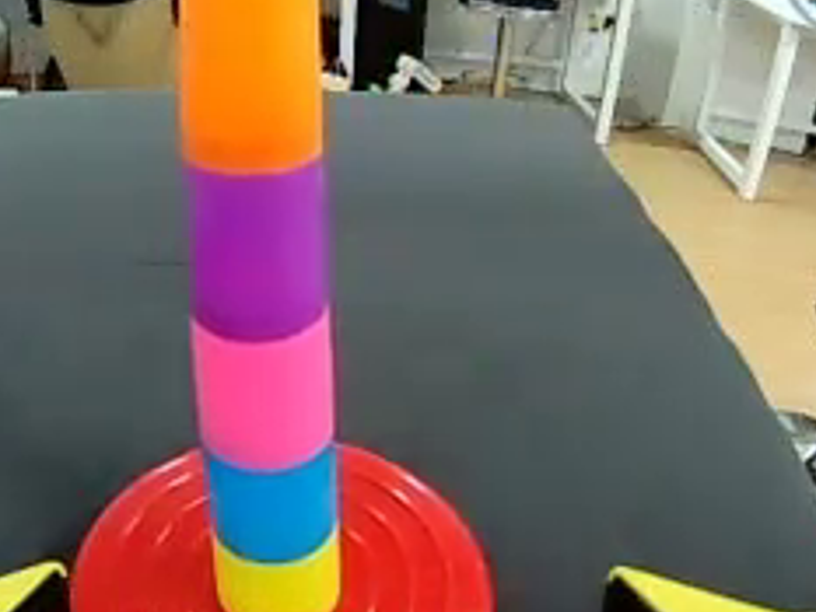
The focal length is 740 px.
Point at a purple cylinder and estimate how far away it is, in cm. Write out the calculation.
Pixel: (257, 225)
Edges: (194, 256), (327, 249)
Apparent size = sqrt((327 - 194)^2 + (256 - 249)^2) = 133 px
True size ≈ 3.3 cm
Distance from the camera = focal length * true size / apparent size = 740 * 3.3 / 133 = 18.4 cm
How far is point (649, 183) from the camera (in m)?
2.533
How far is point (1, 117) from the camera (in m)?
0.740
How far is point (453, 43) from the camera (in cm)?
301.6
